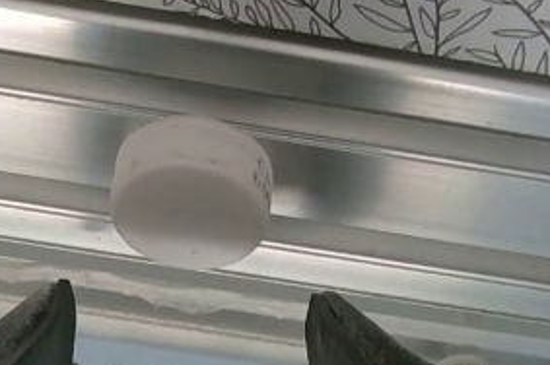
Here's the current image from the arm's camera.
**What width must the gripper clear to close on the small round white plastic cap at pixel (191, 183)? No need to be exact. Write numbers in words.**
Twenty-eight millimetres

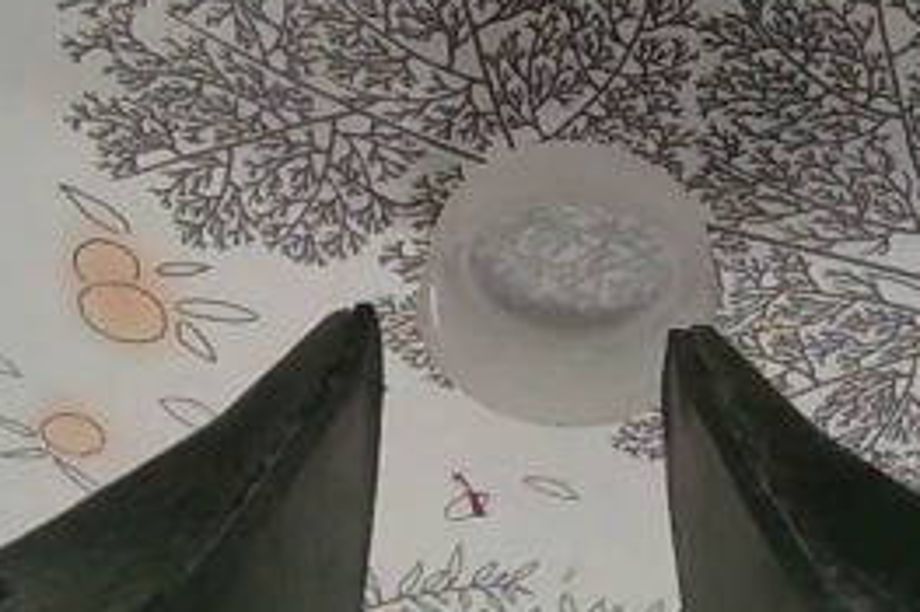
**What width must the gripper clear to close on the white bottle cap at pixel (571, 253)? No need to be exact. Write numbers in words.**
Thirty-four millimetres

